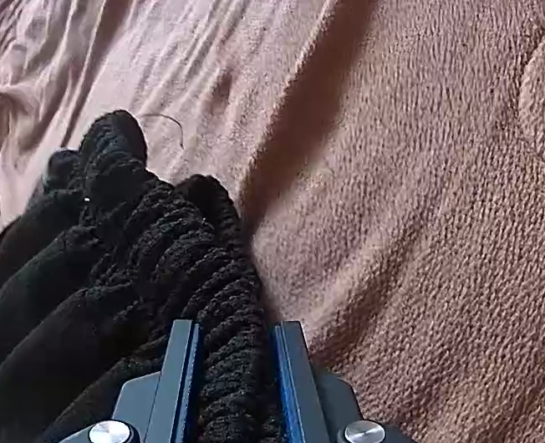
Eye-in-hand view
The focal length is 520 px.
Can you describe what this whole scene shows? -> A piece of black fabric with a gathered, elastic-looking edge lies on a wrinkled, pinkish-brown textured cloth. Two dark gripper fingers with round silver fasteners reach in from the bottom, over or close to the black fabric.
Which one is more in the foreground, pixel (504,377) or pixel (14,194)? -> pixel (504,377)
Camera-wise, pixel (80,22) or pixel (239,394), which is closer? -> pixel (239,394)
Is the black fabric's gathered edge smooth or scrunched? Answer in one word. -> Scrunched
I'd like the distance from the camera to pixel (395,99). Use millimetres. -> 140 millimetres
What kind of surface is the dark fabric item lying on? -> It is lying on a soft, textured pinkish-brown cloth that looks like a blanket or bedspread.
